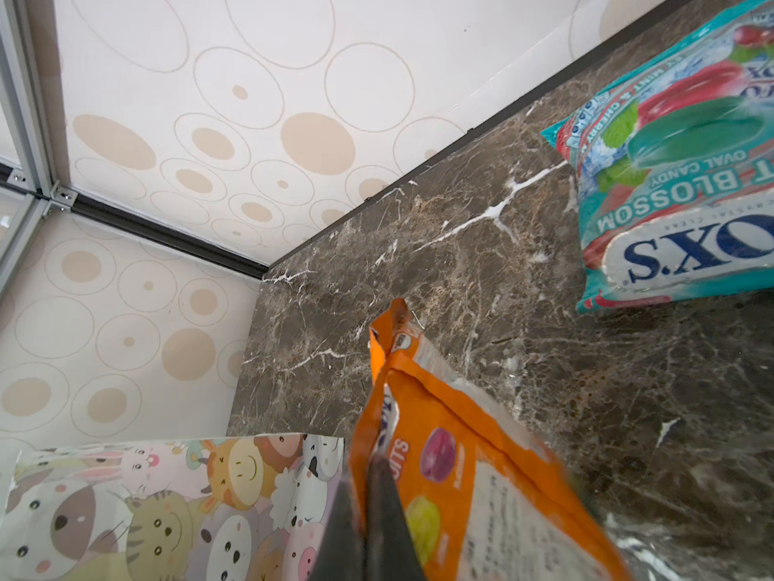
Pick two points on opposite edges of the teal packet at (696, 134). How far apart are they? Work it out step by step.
True size ≈ 14.5 cm
Edges: (682, 39), (721, 293)
Apparent size = sqrt((721 - 682)^2 + (293 - 39)^2) = 257 px
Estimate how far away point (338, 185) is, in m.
0.526
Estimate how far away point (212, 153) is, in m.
0.496
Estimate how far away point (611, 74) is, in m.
0.258
